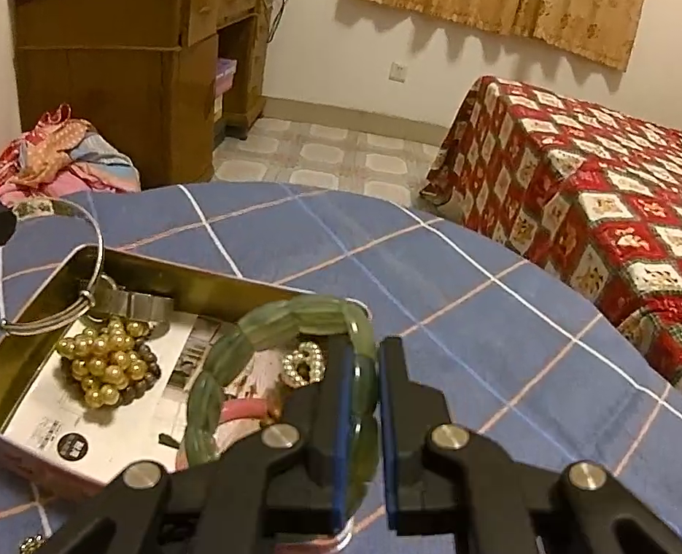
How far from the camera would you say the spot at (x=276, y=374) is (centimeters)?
It's 27.2 cm away.
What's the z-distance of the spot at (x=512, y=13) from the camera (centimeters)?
I'd estimate 173.8 cm.
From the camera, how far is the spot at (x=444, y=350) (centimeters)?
I'd say 30.8 cm.
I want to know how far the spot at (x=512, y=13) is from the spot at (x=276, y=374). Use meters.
About 2.135 m, straight-line.
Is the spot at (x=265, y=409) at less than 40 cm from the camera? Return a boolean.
True
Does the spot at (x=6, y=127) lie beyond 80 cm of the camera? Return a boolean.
True
